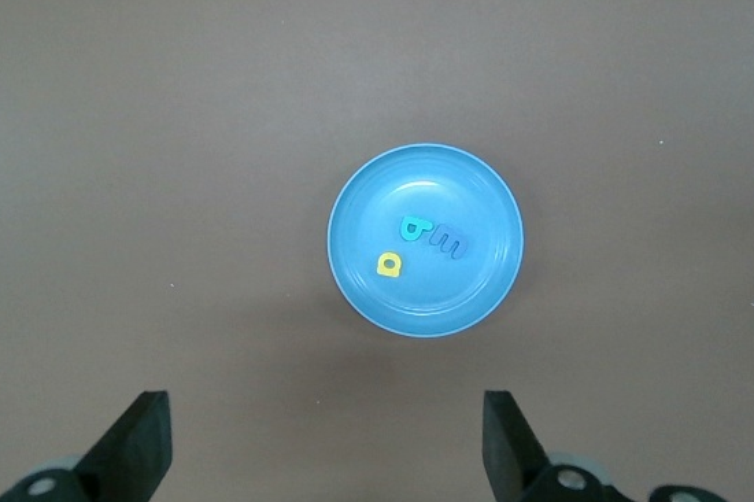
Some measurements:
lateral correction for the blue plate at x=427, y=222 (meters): 0.077 right
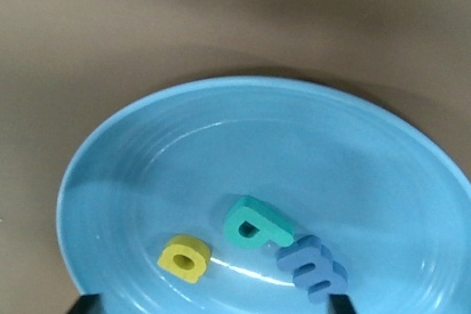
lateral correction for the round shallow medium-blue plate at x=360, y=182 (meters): 0.061 right
